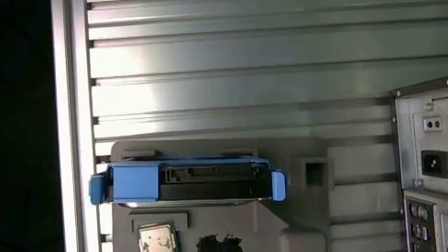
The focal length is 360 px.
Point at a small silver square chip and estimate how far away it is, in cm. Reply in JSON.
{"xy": [157, 242], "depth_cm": 34.3}
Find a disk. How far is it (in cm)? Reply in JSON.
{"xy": [187, 180], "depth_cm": 21.3}
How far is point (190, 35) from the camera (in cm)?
37.2
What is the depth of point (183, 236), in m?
0.356
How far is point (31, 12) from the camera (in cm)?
116.8
